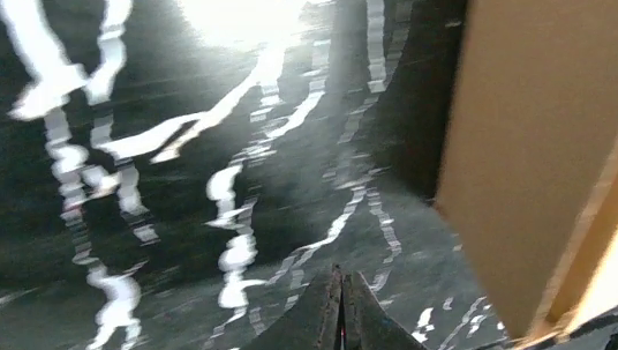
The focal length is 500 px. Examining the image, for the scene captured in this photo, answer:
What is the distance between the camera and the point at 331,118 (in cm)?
13.3

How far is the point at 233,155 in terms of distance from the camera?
0.126 m

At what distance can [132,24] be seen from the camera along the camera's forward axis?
0.329 ft

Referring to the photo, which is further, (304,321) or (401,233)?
(401,233)

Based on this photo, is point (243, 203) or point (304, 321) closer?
point (304, 321)

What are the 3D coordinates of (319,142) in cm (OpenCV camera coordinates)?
(0.3, -0.8, 13.6)

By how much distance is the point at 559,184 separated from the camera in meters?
0.105

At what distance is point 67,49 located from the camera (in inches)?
3.85

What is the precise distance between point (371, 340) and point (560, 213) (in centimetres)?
5.2

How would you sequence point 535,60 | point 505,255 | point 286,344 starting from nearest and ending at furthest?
point 286,344 → point 535,60 → point 505,255

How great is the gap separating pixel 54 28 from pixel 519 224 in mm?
109

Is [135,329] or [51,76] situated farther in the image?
[135,329]

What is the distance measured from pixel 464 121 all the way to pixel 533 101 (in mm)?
34

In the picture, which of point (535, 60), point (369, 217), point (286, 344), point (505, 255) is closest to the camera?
point (286, 344)

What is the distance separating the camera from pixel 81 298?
0.425 feet

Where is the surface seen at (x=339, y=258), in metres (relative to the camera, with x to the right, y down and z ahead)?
(0.011, 0.028, 0.166)

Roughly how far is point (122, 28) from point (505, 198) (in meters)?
0.096

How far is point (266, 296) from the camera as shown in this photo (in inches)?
6.31

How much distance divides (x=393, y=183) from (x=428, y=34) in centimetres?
4.7

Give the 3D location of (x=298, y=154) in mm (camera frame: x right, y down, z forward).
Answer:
(-3, -5, 134)

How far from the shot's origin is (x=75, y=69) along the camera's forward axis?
3.94 inches

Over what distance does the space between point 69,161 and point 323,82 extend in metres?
0.060

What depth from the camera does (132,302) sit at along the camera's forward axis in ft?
0.450
